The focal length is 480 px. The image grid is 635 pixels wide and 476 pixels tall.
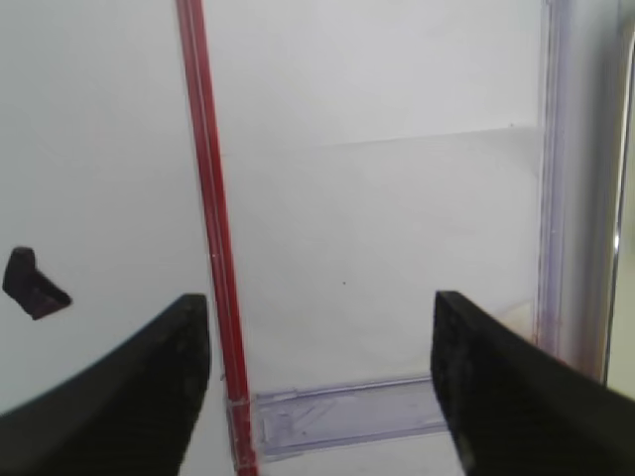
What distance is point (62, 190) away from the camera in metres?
0.222

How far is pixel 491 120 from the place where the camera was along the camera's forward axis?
23.2 centimetres

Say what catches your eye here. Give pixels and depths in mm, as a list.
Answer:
- red strip (213,248): 235 mm

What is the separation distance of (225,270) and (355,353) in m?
0.081

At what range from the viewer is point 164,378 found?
8.9cm

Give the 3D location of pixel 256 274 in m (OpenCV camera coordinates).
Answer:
(-0.031, 0.030, 0.240)

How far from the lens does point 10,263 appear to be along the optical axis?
22.8 centimetres

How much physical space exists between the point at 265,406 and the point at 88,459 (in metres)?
0.211

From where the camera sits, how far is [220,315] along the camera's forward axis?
24.4 centimetres

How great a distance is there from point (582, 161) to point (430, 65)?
0.091 m

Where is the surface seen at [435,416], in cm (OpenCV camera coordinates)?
(6.4, 11.2, 27.0)

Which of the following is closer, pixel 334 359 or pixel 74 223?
pixel 74 223

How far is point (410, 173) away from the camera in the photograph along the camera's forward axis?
0.235 m

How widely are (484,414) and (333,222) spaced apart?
15.3 cm

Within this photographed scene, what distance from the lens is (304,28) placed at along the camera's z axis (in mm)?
215

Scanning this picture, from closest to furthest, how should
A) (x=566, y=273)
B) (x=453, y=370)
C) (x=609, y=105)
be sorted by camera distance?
(x=453, y=370) < (x=609, y=105) < (x=566, y=273)

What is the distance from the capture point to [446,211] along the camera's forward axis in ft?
0.791

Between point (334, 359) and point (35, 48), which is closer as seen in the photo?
point (35, 48)
